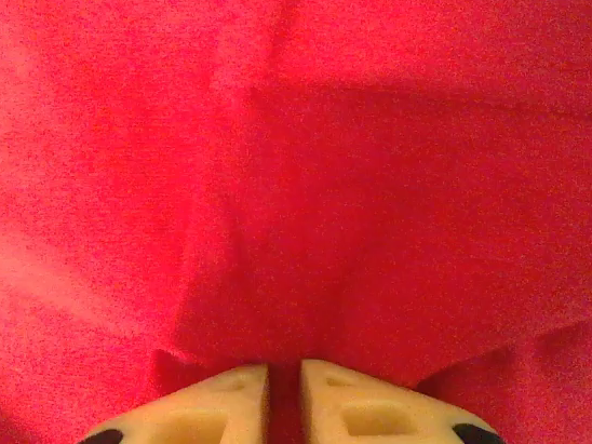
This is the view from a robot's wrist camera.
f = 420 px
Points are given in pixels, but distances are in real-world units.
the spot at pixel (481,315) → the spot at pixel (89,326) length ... 0.084 metres
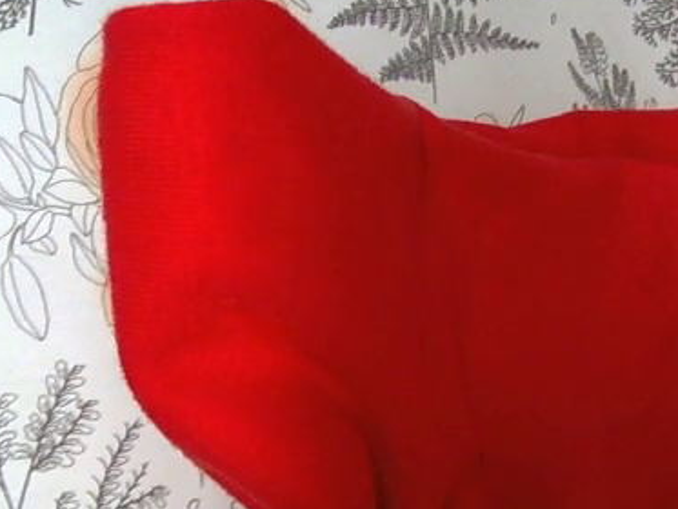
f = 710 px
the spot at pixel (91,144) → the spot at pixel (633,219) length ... 0.136 metres
